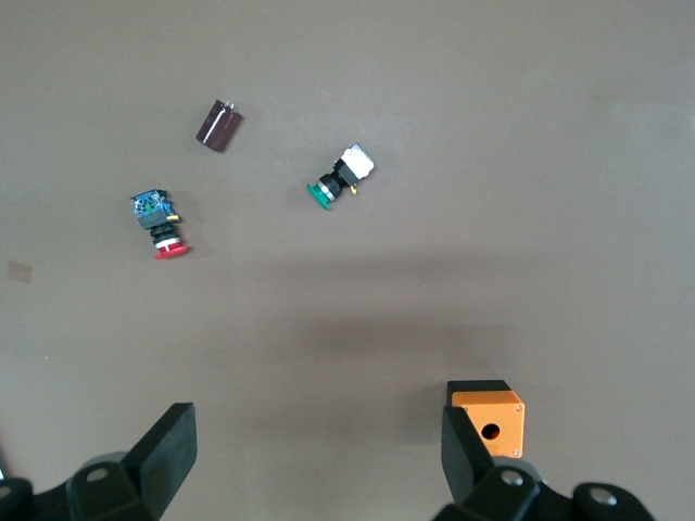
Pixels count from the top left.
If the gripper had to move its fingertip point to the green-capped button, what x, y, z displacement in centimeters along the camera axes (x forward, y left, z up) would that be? (31.8, 0.3, 15.5)
